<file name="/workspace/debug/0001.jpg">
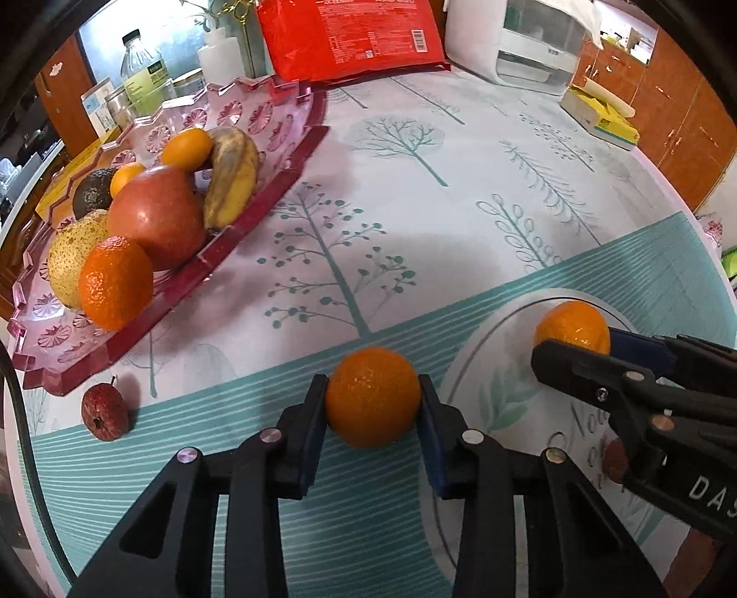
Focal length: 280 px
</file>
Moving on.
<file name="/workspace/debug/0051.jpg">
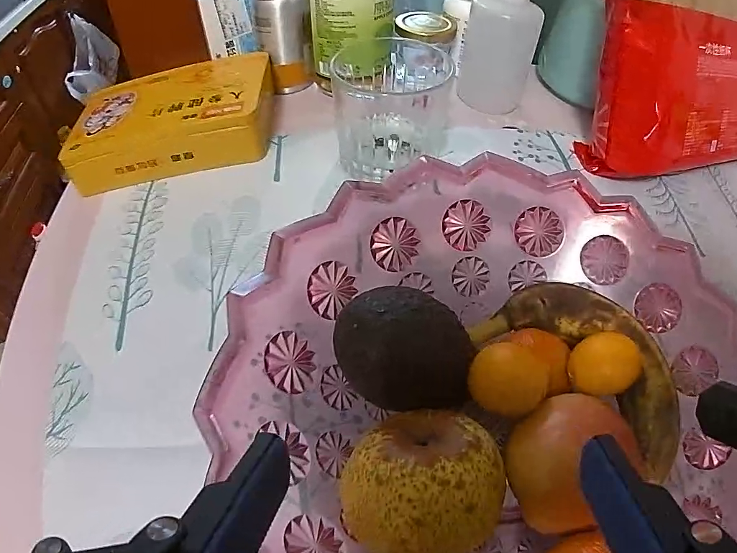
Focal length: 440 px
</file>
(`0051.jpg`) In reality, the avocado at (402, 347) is 6.3 centimetres wide.
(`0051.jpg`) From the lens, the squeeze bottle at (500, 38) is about 30.4 centimetres away.
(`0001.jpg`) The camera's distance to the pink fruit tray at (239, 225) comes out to 8.7 centimetres.
